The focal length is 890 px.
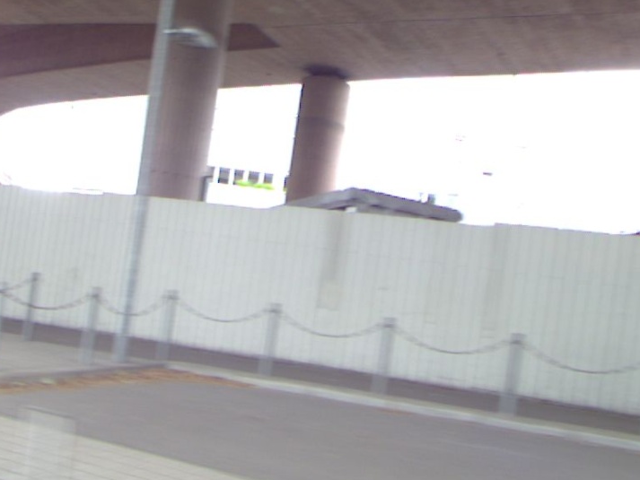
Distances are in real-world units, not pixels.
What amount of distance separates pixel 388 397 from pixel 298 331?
3.65 m

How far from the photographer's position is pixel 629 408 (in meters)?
13.1

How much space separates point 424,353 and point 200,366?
3.71 m

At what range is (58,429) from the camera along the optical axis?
7.12 meters

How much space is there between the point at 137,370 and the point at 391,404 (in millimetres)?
3123

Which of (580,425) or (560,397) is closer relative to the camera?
(580,425)

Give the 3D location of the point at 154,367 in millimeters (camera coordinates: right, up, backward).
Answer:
(-2111, -1558, -11043)

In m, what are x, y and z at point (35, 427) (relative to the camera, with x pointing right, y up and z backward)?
(-2.37, -1.50, -7.12)

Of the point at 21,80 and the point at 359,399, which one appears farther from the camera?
the point at 21,80

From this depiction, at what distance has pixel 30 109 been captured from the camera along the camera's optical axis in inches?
1951

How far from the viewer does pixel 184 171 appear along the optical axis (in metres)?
23.9

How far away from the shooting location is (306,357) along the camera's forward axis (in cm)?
1473

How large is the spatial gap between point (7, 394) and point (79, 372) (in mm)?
1403

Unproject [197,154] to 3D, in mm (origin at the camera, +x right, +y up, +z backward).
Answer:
(-3383, 2221, -24151)

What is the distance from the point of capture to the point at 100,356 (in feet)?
38.9

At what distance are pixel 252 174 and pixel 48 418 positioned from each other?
59.0 m

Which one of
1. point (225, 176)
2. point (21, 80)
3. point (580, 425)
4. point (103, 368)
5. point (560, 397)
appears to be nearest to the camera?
point (103, 368)

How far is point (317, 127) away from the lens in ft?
107

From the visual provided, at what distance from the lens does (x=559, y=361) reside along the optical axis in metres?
13.5

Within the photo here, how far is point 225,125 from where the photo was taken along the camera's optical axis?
239 feet

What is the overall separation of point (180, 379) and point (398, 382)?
176 inches

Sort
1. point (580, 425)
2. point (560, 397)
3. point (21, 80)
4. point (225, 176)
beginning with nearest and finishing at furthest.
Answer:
point (580, 425)
point (560, 397)
point (21, 80)
point (225, 176)

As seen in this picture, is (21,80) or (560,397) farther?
(21,80)
